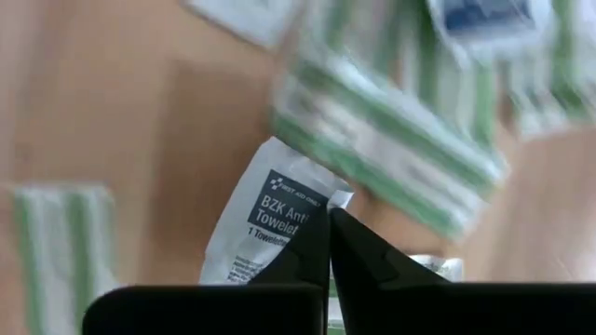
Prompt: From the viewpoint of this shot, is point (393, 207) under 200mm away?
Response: yes

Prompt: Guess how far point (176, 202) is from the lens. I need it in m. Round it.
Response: Maybe 0.11m.

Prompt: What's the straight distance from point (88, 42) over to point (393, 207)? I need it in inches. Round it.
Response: About 5in apart.

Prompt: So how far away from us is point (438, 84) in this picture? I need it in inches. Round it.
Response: It's about 4in away.

